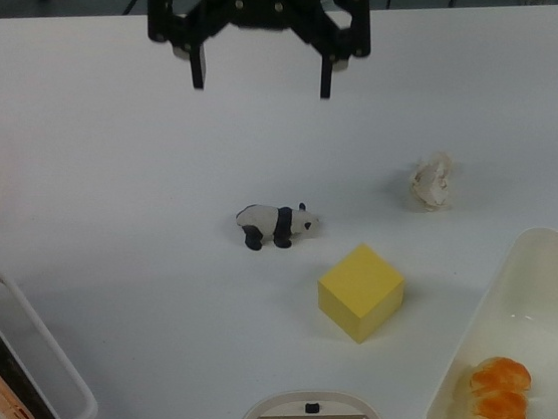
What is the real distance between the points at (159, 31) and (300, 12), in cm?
9.9
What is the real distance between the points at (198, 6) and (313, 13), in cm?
7.8
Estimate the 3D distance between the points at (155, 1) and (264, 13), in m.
0.071
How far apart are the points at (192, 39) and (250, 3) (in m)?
0.053
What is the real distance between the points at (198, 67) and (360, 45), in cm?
11.8
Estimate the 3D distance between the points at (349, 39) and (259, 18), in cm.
6.2
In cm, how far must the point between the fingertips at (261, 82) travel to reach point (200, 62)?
4.7
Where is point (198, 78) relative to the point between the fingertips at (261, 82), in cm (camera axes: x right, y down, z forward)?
-4.4, 0.2, -1.7
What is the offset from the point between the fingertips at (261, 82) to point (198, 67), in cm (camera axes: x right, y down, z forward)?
-4.2, -0.3, -2.6
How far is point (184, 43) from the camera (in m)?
0.612
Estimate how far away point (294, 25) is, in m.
0.592
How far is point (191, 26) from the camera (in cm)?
60.2
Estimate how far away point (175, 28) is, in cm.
60.9
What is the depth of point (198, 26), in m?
0.595
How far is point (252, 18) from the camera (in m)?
0.595
